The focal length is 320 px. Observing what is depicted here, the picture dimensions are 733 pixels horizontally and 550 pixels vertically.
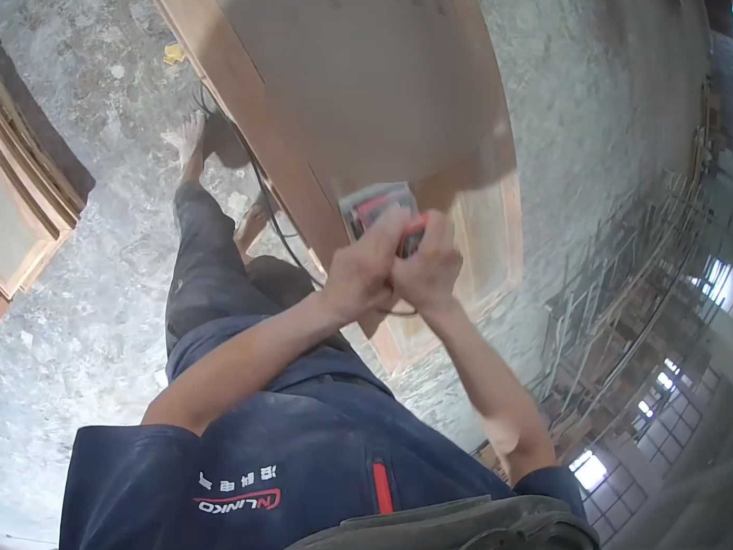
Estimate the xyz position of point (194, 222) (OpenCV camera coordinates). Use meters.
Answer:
(-0.331, -0.104, 0.561)

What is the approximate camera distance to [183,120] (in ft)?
2.676

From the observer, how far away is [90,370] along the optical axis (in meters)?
1.059

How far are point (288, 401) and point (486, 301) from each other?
0.663 meters

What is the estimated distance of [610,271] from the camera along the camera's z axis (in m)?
2.677

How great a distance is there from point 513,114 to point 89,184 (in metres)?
1.870

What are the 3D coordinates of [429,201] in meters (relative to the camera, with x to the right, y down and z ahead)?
(0.111, -0.127, 0.549)

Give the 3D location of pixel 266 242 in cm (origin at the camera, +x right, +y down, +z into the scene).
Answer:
(-39.6, -13.2, 124.0)

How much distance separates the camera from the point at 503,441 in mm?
353

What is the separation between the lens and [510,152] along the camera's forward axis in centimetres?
57.8

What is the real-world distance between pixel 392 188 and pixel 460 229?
21.5 centimetres

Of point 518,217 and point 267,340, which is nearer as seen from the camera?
point 267,340

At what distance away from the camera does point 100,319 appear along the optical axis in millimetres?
995

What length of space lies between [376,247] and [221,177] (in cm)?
82.9

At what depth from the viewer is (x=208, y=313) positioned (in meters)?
0.444

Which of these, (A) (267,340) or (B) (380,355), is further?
(B) (380,355)

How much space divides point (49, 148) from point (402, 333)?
124.7cm

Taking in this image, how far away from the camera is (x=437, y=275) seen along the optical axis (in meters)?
0.409

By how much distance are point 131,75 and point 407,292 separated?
1.046m

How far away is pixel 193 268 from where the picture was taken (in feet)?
1.621
